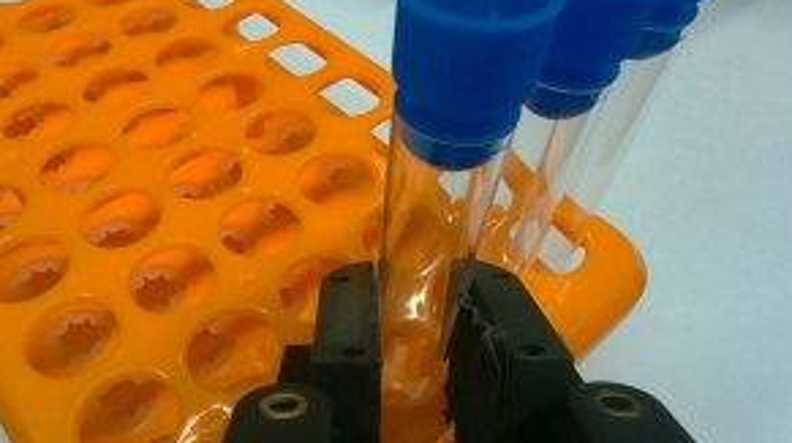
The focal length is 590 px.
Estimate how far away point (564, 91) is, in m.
0.07
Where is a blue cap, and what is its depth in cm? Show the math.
Location: (472, 12)
Edge pixels: (393, 67), (537, 67)
Size in pixels = 537 - 393 = 144 px
Real size ≈ 1.3 cm
Depth = focal length × real size / size in pixels = 590 × 1.3 / 144 = 5.3 cm
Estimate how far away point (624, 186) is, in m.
0.21
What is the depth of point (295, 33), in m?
0.18
